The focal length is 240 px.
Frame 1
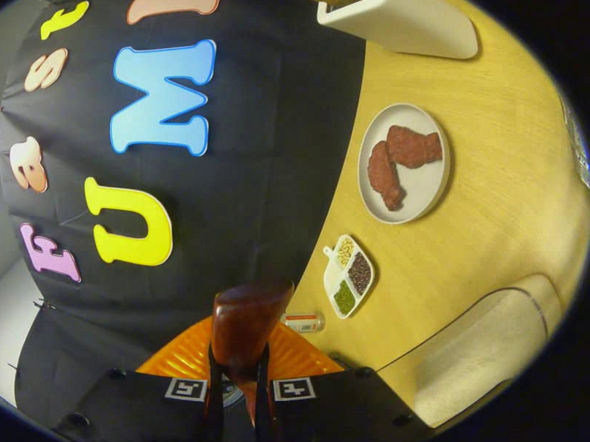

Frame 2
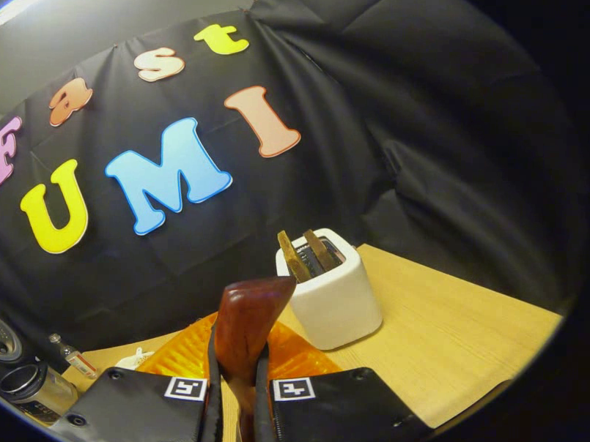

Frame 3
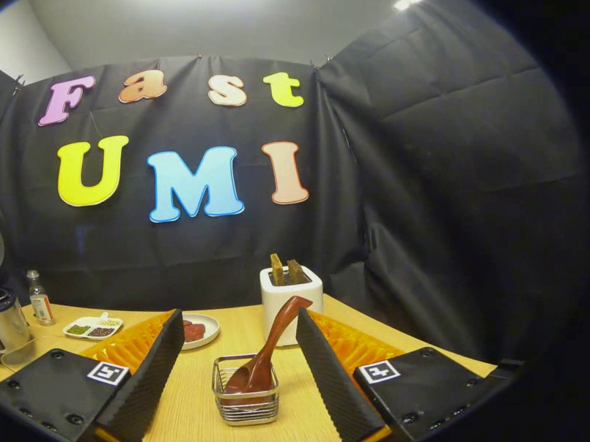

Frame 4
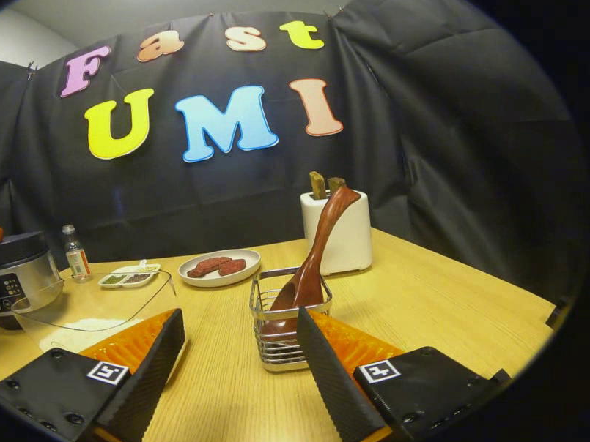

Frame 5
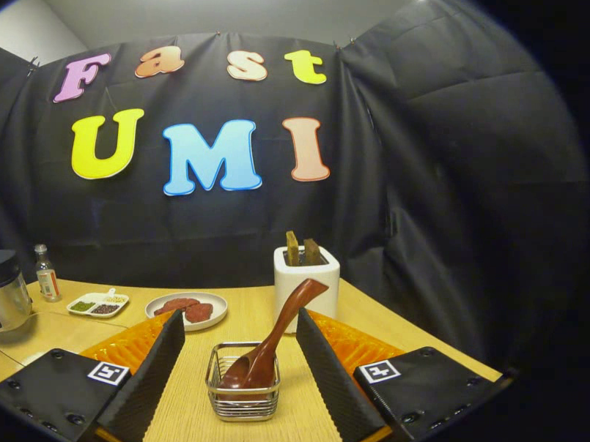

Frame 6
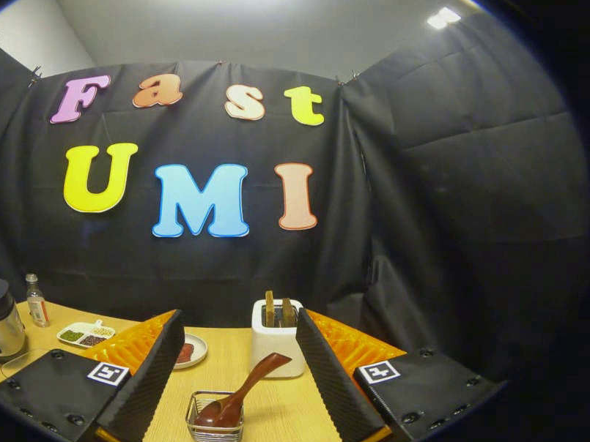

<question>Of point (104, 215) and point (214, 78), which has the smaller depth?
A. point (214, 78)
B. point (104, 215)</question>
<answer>B</answer>
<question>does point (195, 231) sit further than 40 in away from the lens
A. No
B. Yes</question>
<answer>A</answer>
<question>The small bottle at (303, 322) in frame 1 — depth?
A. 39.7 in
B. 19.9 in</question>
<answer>B</answer>
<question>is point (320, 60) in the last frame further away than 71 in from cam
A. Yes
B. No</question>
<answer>B</answer>
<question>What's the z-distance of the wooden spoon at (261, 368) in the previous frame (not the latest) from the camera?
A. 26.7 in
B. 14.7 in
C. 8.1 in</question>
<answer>C</answer>
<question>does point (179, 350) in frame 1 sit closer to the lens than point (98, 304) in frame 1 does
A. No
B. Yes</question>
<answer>B</answer>
